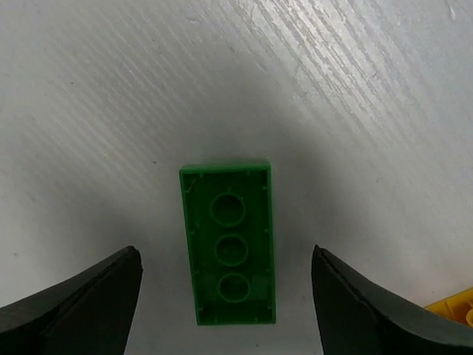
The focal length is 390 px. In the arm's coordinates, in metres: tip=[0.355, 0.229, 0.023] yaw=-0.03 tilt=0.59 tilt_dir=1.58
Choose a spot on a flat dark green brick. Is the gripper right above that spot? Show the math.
Flat dark green brick: pixel (228, 242)
Going straight down, the gripper lands at: (225, 256)
Error right in the picture ≈ 0.002 m
Error up in the picture ≈ 0.006 m
Picture right, in the arm's axes = (cos(yaw), sin(yaw)) = (cos(-0.03), sin(-0.03)) = (1.000, -0.030)
Picture up, in the arm's axes = (-sin(yaw), cos(yaw)) = (0.030, 1.000)
Move = error right * picture right + error up * picture up = 0.002 * (1.000, -0.030) + 0.006 * (0.030, 1.000) = (0.002, 0.006) m
Goal = tip + move = (0.355, 0.229) + (0.002, 0.006) = (0.357, 0.235) m
Length of the move = sqrt(0.002^2 + 0.006^2) = 0.006 m
Lined up (within 0.02 m)? 0.006 < 0.02, so yes
